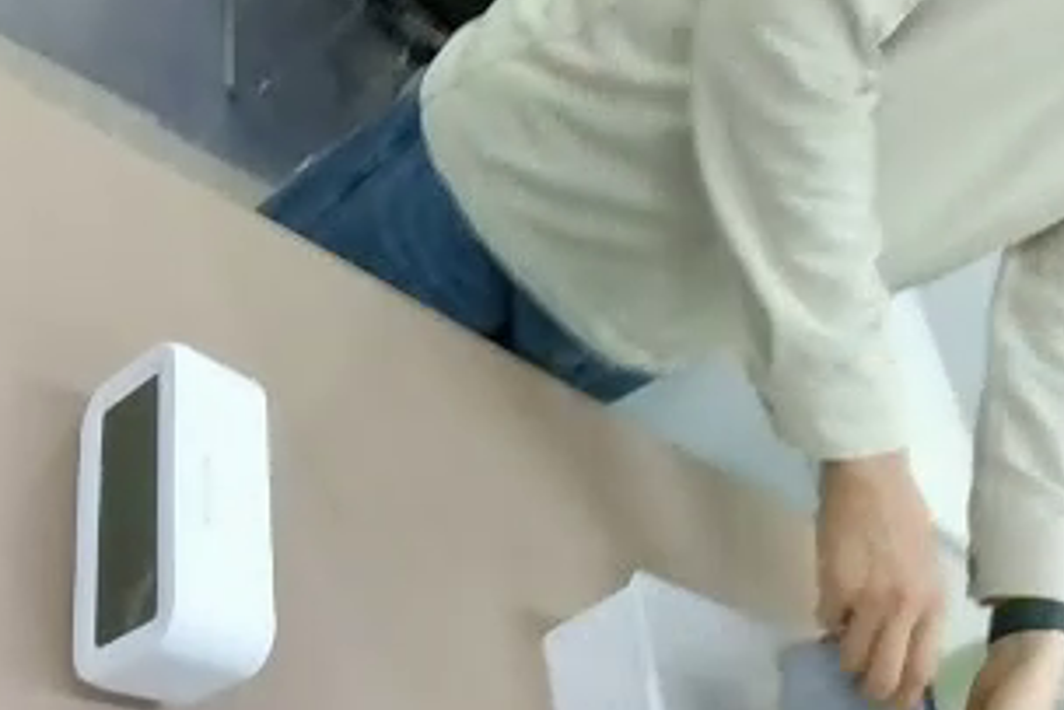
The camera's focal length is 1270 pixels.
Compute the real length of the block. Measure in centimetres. 14.2 cm
